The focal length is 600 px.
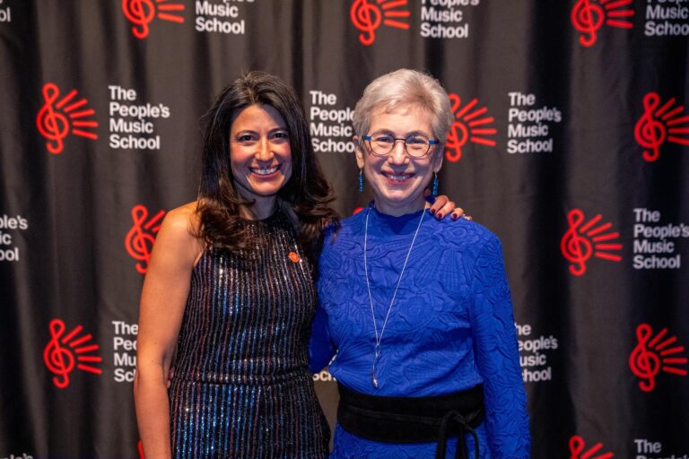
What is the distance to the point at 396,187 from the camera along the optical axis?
1.59 metres

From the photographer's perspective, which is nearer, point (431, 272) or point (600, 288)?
point (431, 272)

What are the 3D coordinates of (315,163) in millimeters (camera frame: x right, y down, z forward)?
(-88, -198, 1810)

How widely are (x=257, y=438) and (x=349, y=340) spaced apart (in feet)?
1.18

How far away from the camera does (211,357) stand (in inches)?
61.6

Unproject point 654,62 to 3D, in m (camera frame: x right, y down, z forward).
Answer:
(1.43, -0.77, 2.78)

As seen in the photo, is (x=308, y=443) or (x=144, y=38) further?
(x=144, y=38)

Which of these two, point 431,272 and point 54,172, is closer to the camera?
point 431,272

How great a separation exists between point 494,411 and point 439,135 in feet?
2.36

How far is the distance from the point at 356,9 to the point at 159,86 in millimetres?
950

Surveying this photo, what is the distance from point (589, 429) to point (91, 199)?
2.54 m

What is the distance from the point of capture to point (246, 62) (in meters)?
2.71

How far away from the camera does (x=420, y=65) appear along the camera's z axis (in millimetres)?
2748

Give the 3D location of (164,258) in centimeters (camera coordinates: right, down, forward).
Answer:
(-46, 7, 154)

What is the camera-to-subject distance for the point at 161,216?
273cm

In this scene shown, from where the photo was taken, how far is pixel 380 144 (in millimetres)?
1585

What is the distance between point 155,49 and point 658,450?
2974 millimetres

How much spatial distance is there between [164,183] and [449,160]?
4.27ft

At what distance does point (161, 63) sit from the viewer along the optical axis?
2.69m

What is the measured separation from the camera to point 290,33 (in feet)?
8.86

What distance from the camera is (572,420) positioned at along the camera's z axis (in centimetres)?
284
